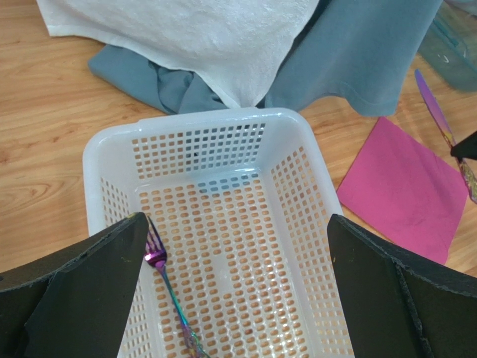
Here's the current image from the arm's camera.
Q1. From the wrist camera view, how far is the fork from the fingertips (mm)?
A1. The fingertips are 289 mm from the fork.

